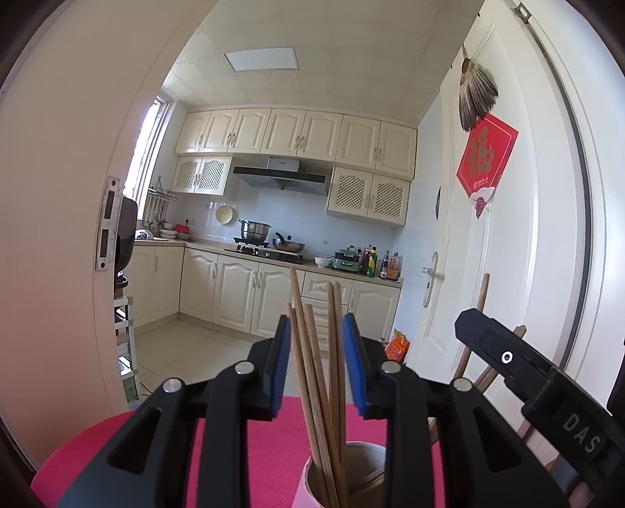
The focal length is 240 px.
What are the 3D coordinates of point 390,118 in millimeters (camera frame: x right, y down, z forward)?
(730, -1376, 1940)

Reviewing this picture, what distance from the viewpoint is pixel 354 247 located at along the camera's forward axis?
2.379 m

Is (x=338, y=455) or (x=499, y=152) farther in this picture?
(x=499, y=152)

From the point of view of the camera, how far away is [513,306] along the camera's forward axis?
39.8 centimetres

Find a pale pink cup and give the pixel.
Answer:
(313, 480)

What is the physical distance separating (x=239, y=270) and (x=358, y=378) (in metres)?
2.072

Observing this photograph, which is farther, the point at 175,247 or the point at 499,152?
the point at 175,247

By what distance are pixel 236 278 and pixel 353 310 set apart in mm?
1048

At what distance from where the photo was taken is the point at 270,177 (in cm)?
211.2

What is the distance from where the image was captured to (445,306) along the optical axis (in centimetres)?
79.8

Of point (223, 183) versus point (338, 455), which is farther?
point (223, 183)

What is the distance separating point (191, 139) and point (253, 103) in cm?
80.7

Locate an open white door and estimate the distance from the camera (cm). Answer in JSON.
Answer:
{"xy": [519, 242], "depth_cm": 40.9}

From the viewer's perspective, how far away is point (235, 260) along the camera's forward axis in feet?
6.686

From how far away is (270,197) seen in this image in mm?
2461

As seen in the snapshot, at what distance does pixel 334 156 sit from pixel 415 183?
2.540 feet

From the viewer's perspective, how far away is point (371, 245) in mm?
2342

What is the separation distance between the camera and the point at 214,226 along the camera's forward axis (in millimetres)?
2549

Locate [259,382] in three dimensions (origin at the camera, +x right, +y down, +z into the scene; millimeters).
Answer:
(-19, 41, 73)
